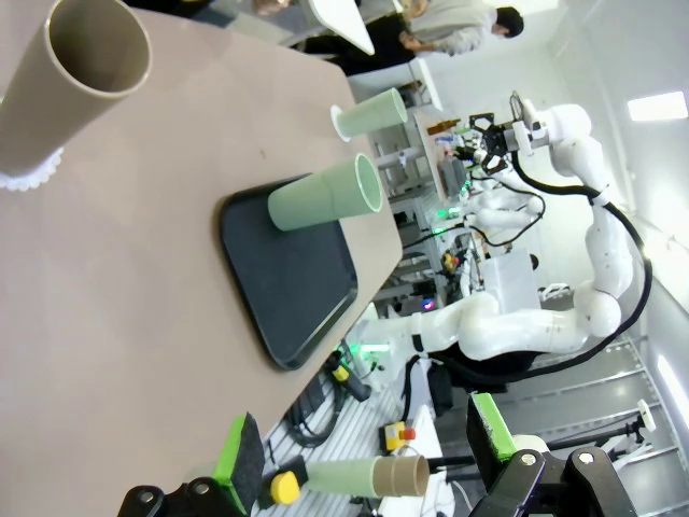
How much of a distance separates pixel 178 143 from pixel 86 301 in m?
0.23

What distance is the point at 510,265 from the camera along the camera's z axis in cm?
246.7

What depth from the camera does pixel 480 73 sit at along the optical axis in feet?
13.21

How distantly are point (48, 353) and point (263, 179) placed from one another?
420 mm

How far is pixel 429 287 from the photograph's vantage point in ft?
8.60

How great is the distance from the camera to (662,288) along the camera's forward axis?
2947mm

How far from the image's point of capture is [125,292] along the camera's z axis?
0.34 meters

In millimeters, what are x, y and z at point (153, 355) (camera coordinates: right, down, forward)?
(-190, 90, 355)

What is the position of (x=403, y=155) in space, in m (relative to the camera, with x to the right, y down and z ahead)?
(0.355, -0.654, 2.262)

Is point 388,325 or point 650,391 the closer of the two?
point 388,325

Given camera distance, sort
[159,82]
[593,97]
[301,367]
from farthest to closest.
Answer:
1. [593,97]
2. [301,367]
3. [159,82]

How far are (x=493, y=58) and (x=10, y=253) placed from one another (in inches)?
189.66

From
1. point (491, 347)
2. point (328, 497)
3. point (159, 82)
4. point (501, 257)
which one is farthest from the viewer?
point (501, 257)

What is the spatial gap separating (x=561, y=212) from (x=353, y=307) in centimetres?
411.1

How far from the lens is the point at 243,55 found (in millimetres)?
612

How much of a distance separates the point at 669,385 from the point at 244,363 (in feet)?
13.69

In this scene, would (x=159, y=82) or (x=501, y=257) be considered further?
(x=501, y=257)

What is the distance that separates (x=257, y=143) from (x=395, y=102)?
0.41m

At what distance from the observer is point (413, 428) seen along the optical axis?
3.880 ft

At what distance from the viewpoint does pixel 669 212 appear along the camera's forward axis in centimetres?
251.0

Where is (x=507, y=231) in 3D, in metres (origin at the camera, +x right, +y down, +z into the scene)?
(1.071, -0.225, 2.410)

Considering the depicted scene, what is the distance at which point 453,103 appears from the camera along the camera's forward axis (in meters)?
4.30

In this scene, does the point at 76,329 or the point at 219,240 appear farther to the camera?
the point at 219,240
